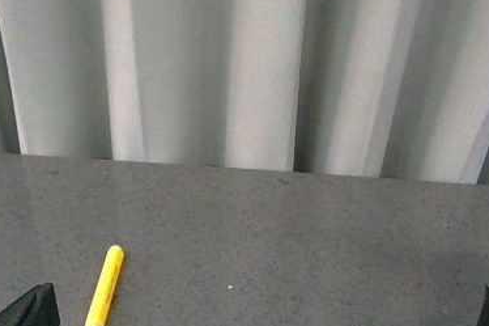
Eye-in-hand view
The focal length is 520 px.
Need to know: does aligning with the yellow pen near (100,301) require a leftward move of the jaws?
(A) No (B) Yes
(B)
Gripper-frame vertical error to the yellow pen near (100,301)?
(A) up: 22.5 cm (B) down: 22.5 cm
(B)
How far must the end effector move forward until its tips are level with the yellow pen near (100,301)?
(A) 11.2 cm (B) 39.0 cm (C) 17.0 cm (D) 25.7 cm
(D)
